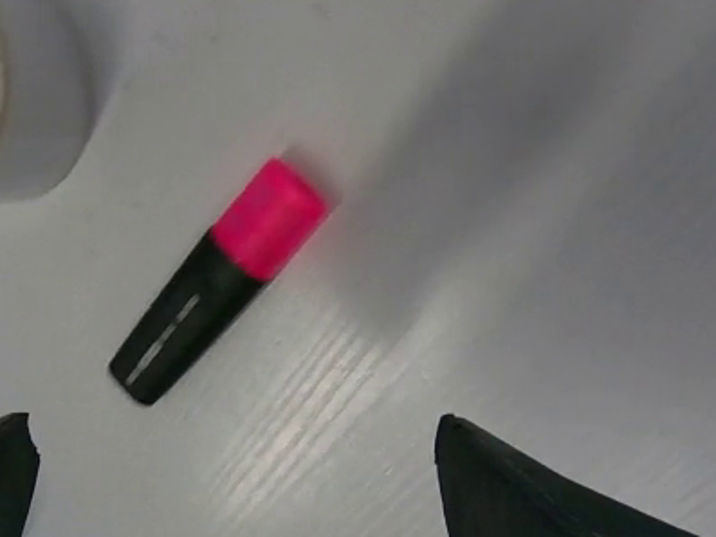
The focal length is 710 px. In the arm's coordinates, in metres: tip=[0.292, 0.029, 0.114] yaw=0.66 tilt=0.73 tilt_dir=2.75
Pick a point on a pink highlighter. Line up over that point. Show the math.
Pink highlighter: pixel (267, 224)
Going straight down, the gripper lands at: (370, 330)
Gap right in the picture ≈ -0.032 m
Gap up in the picture ≈ 0.036 m
Picture right, in the arm's axes = (cos(yaw), sin(yaw)) = (cos(0.66), sin(0.66)) = (0.790, 0.613)
Picture up, in the arm's axes = (-sin(yaw), cos(yaw)) = (-0.613, 0.790)
Move = gap right × picture right + gap up × picture up = -0.032 × (0.790, 0.613) + 0.036 × (-0.613, 0.790) = (-0.047, 0.009) m
Goal = tip + move = (0.292, 0.029) + (-0.047, 0.009) = (0.245, 0.038) m
Distance to move = √((-0.047)² + 0.009²) = 0.048 m
Lined up to begin with (within 0.02 m)? 0.048 ≥ 0.02, so no
